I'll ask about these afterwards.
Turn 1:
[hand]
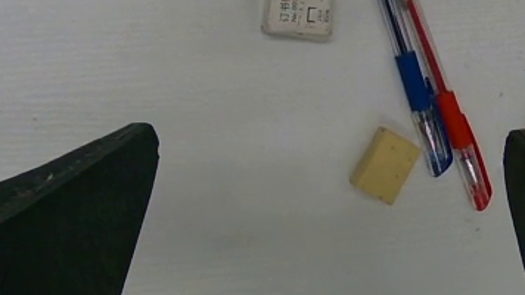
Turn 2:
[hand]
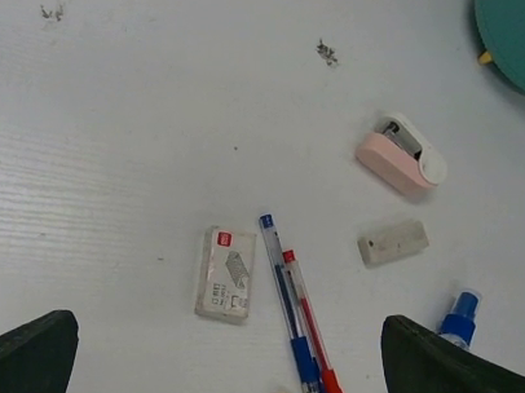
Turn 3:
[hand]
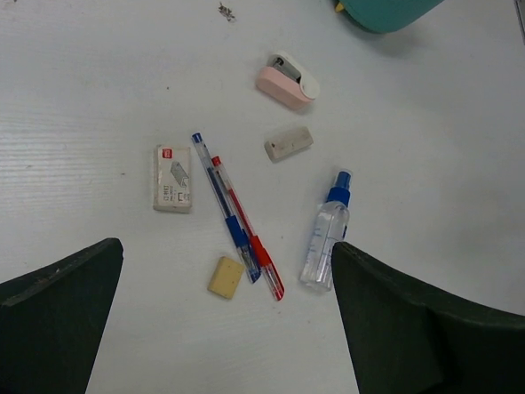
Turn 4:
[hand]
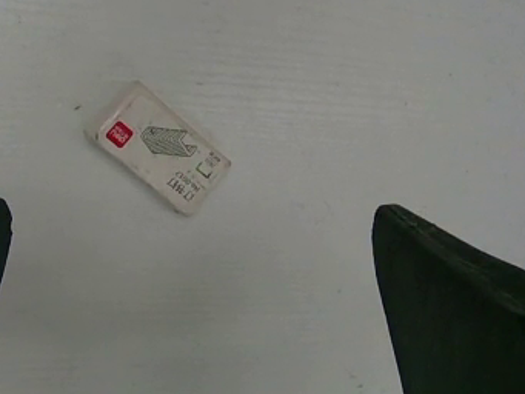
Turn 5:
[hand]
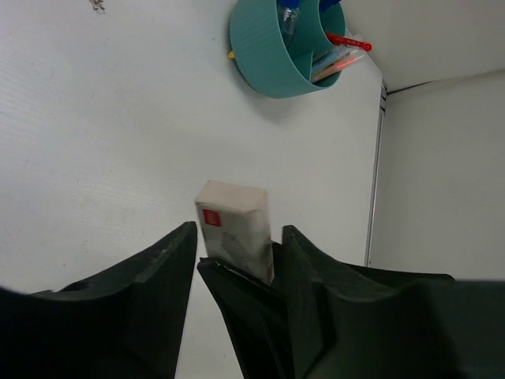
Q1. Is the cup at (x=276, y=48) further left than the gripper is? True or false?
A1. False.

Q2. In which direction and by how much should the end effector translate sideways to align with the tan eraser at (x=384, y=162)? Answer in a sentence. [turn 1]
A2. Lining my fingers up with the tan eraser at (x=384, y=162) takes a sideways move of 2.3 cm to the right.

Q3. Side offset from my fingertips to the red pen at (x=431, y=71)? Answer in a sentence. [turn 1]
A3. The left/right displacement of the red pen at (x=431, y=71) relative to the tool tip is 4.7 cm to the right.

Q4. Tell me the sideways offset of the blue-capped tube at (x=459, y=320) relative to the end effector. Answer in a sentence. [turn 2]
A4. The sideways correction needed to align the end effector with the blue-capped tube at (x=459, y=320) is 15.9 cm to the right.

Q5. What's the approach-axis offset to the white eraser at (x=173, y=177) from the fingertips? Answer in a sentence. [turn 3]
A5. Along the gripper's pointing direction, the white eraser at (x=173, y=177) lies ahead of the fingertips by 12.7 cm.

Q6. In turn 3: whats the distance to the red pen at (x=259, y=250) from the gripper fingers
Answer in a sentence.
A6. The red pen at (x=259, y=250) is located 18.3 cm from the end effector's fingertips.

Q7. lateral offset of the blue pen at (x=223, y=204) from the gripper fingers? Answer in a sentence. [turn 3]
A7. Compared with the fingertips, the blue pen at (x=223, y=204) sits off to the side by 0.8 cm to the left.

